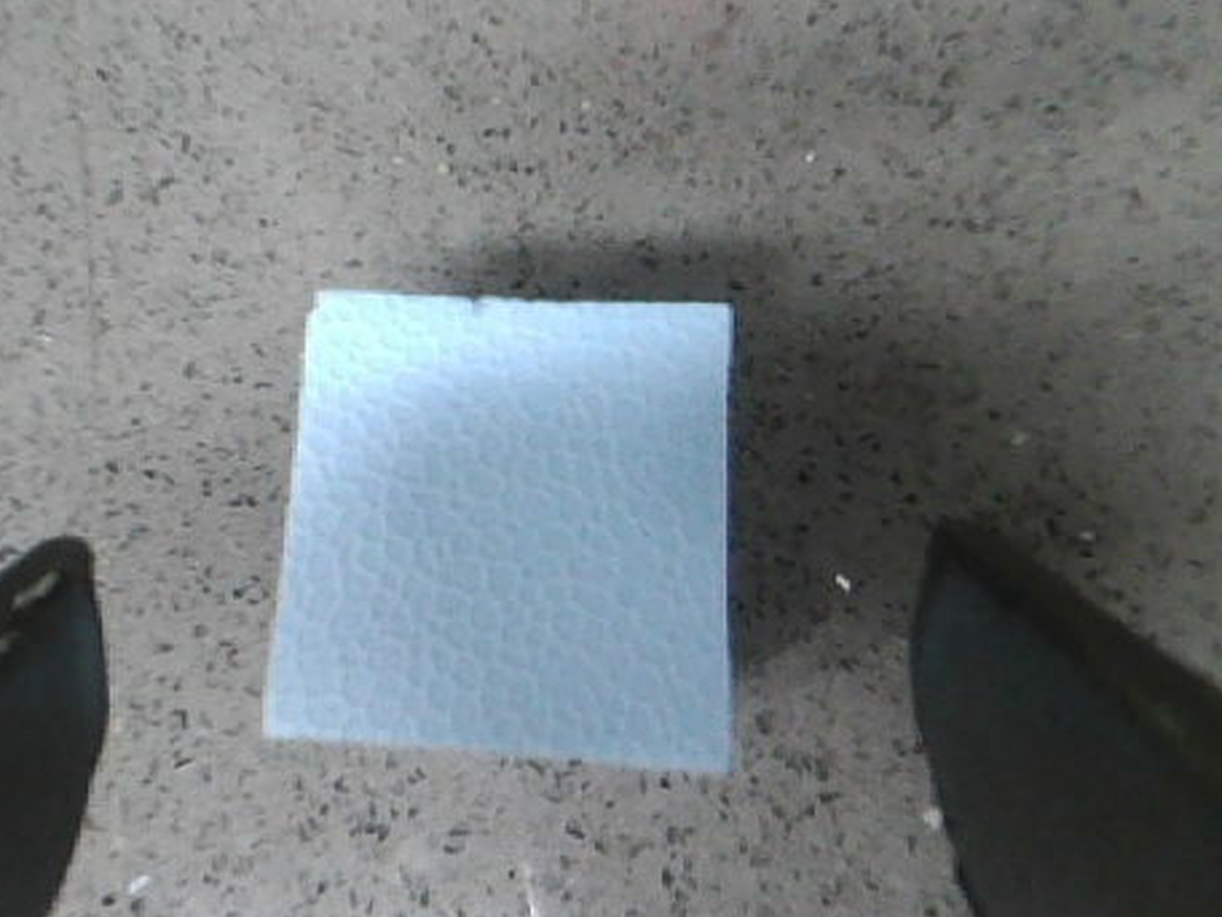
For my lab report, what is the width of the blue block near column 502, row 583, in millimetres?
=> 58 mm.
